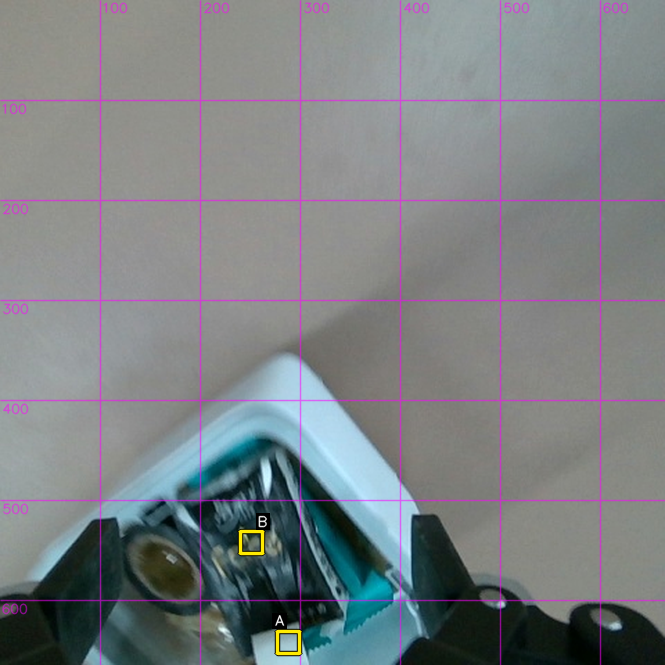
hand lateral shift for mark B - 1.1 centimeters left.
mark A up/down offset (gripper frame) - 8.3 centimeters down.
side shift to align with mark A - 0.5 centimeters right.
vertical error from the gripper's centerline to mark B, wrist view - 3.7 centimeters down.
